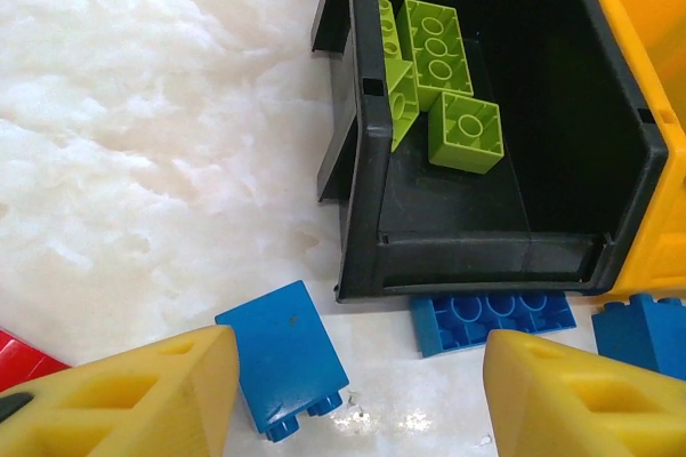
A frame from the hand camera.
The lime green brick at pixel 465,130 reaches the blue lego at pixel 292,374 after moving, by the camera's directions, 0.075 m to the left, 0.088 m down and 0.086 m back.
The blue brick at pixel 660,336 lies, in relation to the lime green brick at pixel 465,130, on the right side of it in the image.
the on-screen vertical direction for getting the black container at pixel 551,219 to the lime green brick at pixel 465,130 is up
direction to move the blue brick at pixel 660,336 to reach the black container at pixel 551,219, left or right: left
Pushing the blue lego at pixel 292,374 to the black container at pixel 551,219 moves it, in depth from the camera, farther
